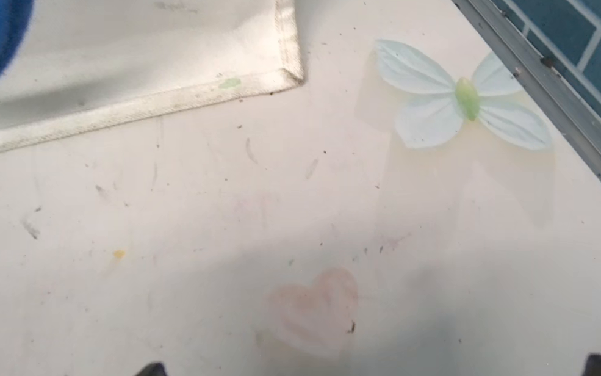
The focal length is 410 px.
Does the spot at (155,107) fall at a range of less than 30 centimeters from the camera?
Yep
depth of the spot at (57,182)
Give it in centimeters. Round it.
Depth: 21 centimeters.
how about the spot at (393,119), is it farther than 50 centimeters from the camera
Nope
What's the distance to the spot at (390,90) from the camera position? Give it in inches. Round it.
Its depth is about 9 inches.
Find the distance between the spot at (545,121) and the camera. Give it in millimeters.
Roughly 220 millimeters from the viewpoint.
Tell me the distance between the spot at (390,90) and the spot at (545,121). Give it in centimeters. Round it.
9 centimeters or so.
